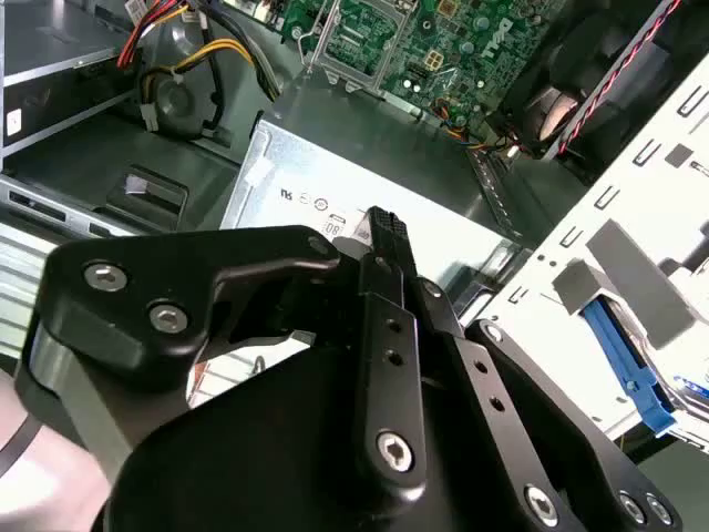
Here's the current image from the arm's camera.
> The surface at (224, 238) — depth?
~10 centimeters
> Tell me how far into the scene the blue plastic rail at (627, 358) sits, measured from the camera.
~32 centimeters
> From the camera's point of view, how much farther is the surface at (24, 65) than the surface at (119, 278)?
~13 centimeters
> The surface at (353, 45) is how far from the camera?
~29 centimeters
